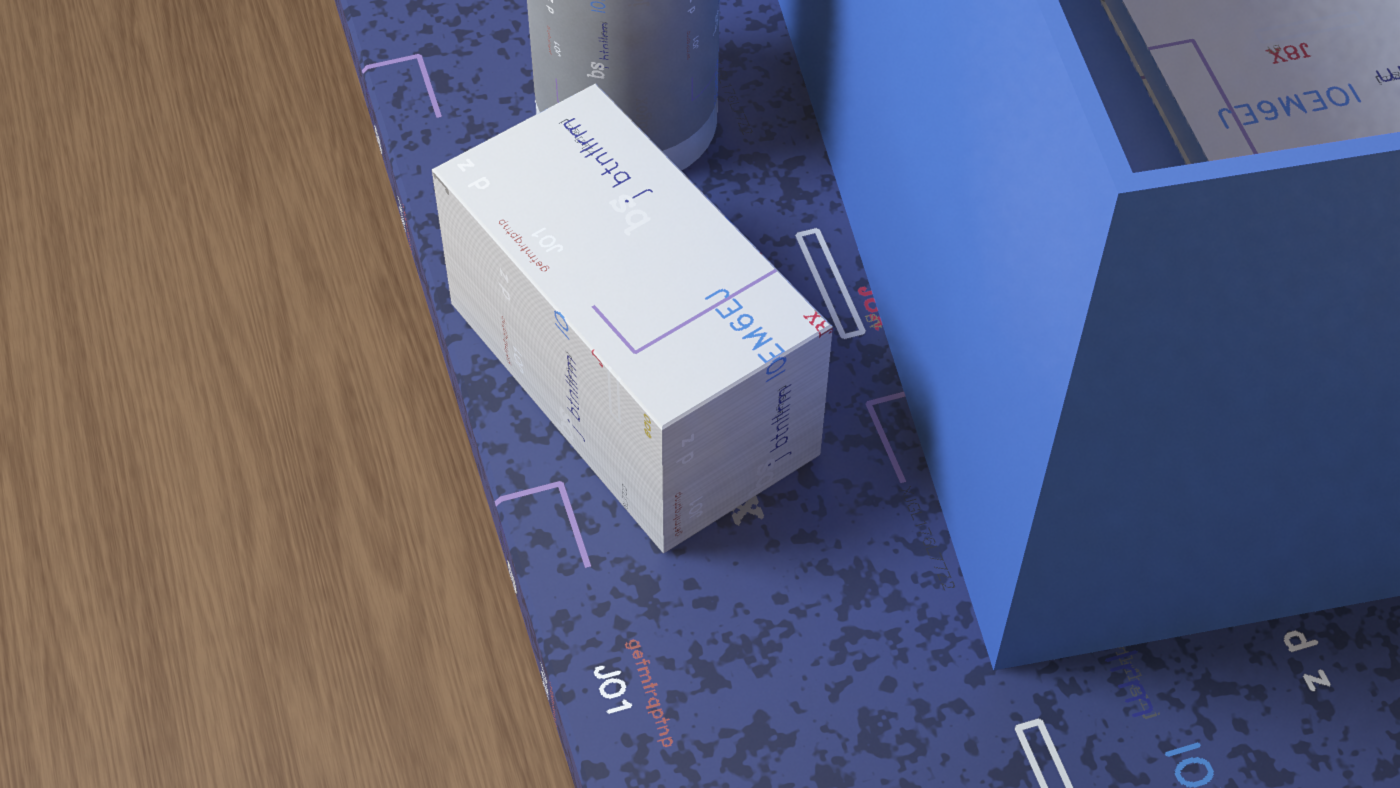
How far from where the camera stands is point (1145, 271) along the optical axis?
0.475 m

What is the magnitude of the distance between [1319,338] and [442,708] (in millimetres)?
1219

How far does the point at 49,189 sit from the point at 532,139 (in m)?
1.420

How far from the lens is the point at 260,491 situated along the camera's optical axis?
176.4 centimetres

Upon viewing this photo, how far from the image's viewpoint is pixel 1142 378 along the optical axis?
51.1 centimetres

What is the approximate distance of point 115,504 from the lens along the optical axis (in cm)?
175.6

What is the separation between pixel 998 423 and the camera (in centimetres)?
57.7

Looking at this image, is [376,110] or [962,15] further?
[376,110]

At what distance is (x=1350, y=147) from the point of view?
457mm

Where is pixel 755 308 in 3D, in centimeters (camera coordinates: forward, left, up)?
(61.9, -1.7, 2.5)

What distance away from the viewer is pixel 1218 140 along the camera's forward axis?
0.728 metres

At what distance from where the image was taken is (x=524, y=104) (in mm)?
761

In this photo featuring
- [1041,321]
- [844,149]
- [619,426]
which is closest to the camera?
[1041,321]

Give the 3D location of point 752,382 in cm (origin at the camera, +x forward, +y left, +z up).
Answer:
(60.9, -1.5, 0.3)

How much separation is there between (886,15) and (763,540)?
0.547 feet

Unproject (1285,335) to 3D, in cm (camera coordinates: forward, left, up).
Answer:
(50.9, -14.3, 1.4)

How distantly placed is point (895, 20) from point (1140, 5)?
18.4 cm

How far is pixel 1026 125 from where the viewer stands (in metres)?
0.506

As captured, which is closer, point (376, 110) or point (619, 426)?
point (619, 426)

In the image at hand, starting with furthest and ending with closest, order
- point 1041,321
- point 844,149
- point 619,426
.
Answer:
point 844,149 → point 619,426 → point 1041,321

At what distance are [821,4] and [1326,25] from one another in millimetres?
192

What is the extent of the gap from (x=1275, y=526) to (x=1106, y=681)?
7.4cm

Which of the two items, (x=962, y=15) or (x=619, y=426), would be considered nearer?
(x=962, y=15)
